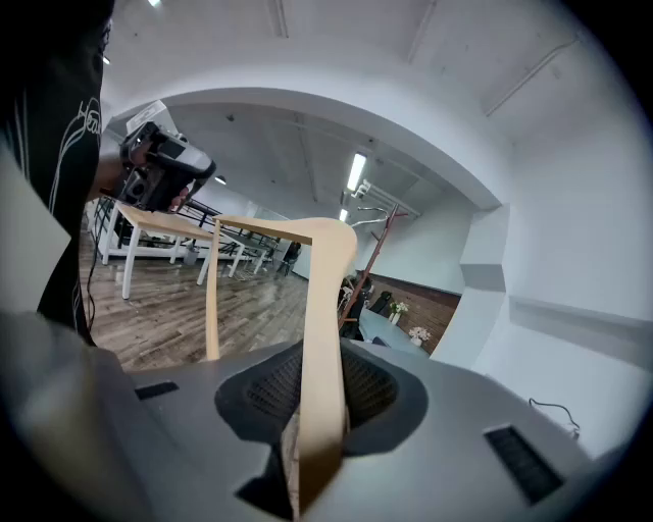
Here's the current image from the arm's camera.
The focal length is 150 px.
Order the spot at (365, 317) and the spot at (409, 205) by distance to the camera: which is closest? the spot at (365, 317)
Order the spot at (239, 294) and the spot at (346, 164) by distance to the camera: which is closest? the spot at (239, 294)
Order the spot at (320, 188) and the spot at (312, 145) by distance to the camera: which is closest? the spot at (312, 145)
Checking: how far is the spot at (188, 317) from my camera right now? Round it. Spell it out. four feet
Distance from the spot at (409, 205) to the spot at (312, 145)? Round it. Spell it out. eight feet
